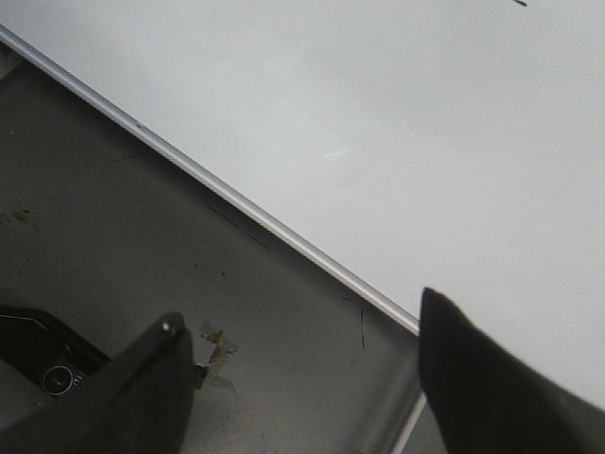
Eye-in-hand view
[request] From where the camera is, is the surface at (455,45) the more distant one compared to the surface at (157,240)? Reply YES or NO.
[reply] NO
[request] From where the camera is, is the surface at (522,176) the more distant one compared to the surface at (318,420)? Reply YES or NO.
[reply] NO
[request] From where the camera is, is the surface at (383,195) the more distant one compared to the surface at (71,162)? Reply YES or NO.
[reply] NO
